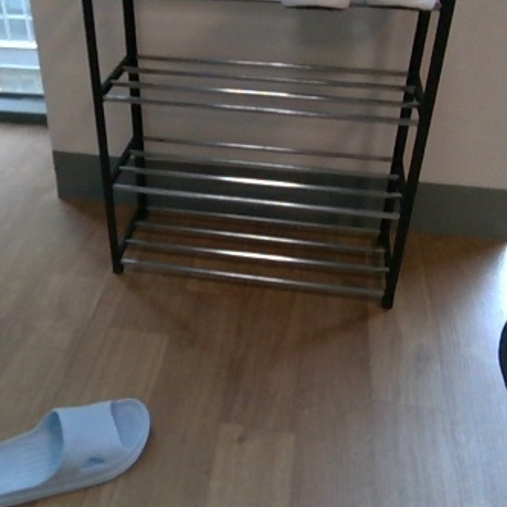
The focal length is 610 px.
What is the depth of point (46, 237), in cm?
115.5
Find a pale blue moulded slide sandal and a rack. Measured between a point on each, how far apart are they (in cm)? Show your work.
Pale blue moulded slide sandal: pixel (81, 445), depth ≈ 74.8 cm
Rack: pixel (348, 234), depth ≈ 117.2 cm
Gap across the image ≈ 49.1 cm
Depth gap = 117.2 - 74.8 = 42.4 cm
Distance = sqrt(gap across the image^2 + depth gap^2) = sqrt(49.1^2 + 42.4^2) = 64.9 cm
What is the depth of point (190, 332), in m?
0.945
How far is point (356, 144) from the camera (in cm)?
115.9
